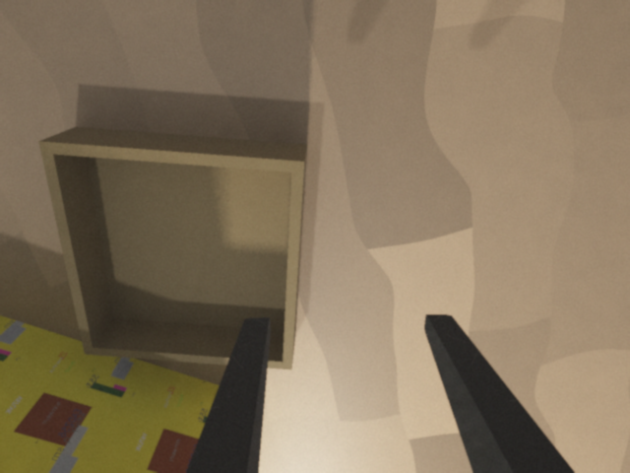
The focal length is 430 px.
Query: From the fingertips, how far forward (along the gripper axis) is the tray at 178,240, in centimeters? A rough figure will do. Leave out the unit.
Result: 9
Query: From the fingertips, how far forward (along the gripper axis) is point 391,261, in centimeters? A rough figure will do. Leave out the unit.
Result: 9
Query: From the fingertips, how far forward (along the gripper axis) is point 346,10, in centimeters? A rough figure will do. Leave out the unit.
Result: 9
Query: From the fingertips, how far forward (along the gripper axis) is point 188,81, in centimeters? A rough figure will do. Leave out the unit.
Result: 9
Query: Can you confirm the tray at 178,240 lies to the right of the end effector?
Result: no
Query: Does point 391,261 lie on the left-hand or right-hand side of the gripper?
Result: right
